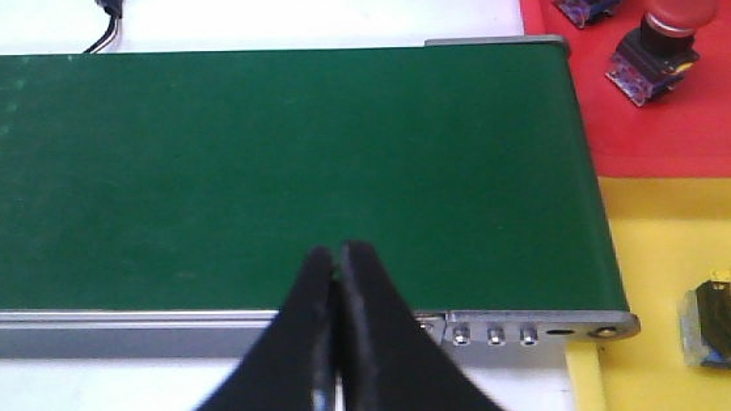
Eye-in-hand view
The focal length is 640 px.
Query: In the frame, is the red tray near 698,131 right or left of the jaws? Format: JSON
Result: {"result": "right"}
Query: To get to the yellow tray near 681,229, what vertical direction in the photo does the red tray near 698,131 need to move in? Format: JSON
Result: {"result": "down"}
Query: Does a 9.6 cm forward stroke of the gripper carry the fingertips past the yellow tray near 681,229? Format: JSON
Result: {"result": false}
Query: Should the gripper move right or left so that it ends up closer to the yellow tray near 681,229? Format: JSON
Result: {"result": "right"}
